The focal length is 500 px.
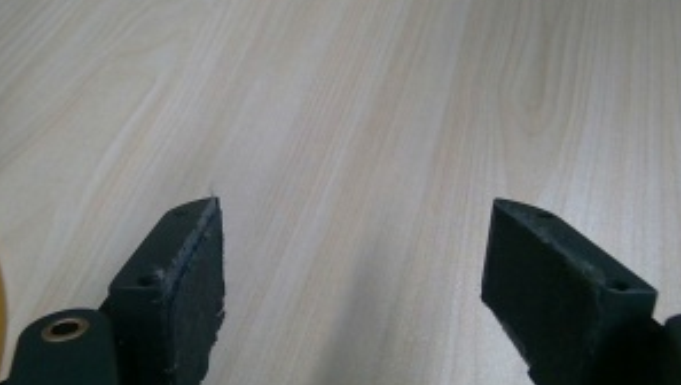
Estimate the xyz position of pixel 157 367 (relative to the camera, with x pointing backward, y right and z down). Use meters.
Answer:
(-0.070, -0.027, 0.025)

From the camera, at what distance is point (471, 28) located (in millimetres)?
245

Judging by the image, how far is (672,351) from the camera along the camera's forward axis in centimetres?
6.7

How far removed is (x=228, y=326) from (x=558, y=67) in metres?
0.184

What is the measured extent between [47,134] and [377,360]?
0.159 metres

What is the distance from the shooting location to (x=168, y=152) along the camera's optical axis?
0.196m

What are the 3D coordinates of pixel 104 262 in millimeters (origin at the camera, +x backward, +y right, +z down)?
(-170, -83, 25)

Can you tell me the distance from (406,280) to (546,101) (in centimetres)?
10.8

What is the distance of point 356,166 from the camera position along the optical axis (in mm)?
198

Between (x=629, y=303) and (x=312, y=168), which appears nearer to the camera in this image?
(x=629, y=303)

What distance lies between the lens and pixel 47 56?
221 mm

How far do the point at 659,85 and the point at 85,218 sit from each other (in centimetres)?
24.9

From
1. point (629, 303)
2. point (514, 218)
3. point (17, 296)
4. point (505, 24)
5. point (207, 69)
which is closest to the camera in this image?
point (629, 303)

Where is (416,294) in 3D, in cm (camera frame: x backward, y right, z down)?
(-17.1, 2.6, 3.5)

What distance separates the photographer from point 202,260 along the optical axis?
85 mm

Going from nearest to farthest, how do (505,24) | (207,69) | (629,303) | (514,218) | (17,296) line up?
(629,303), (514,218), (17,296), (207,69), (505,24)

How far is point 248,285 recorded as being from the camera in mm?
169

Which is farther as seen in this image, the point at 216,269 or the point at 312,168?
the point at 312,168

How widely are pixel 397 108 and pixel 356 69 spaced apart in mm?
28

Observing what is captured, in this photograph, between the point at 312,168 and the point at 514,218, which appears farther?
the point at 312,168

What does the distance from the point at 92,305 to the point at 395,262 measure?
0.343 ft

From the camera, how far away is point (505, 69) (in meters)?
0.231

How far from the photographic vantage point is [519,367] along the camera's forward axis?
0.525ft
